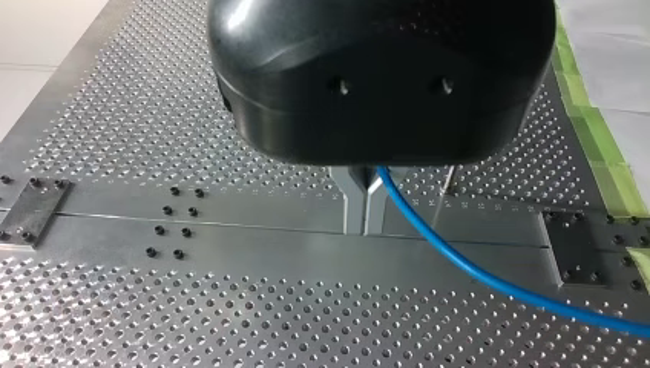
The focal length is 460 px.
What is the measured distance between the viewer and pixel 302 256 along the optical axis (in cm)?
51.9

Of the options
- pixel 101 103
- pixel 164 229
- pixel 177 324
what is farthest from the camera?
pixel 101 103

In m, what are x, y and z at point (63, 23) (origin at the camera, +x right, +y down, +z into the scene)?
(-0.998, -0.654, 1.747)

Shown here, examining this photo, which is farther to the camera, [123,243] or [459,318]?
[123,243]

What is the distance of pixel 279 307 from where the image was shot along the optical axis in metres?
0.478

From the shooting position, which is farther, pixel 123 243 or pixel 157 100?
pixel 157 100

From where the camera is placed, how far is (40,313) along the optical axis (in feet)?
1.533

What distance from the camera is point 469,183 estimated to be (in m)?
0.597

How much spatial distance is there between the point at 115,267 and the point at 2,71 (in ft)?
6.049

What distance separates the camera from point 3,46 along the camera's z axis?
1.828 metres

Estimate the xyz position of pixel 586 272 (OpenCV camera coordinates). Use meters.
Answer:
(0.279, 0.080, 0.510)

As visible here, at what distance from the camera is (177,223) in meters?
0.545

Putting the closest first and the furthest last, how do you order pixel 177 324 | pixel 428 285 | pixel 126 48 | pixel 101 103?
pixel 177 324 → pixel 428 285 → pixel 101 103 → pixel 126 48

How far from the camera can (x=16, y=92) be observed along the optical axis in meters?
1.789

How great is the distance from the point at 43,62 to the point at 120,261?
5.748ft

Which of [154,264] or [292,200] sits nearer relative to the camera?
[154,264]

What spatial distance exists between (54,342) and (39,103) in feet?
1.293

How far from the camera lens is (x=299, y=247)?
0.527 m

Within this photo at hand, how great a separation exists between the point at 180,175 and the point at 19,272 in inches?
7.94

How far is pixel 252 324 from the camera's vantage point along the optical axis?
1.527 ft

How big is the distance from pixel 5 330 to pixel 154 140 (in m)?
0.287

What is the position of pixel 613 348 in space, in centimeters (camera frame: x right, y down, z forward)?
(27.8, 14.8, 45.8)

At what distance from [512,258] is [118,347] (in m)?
0.421
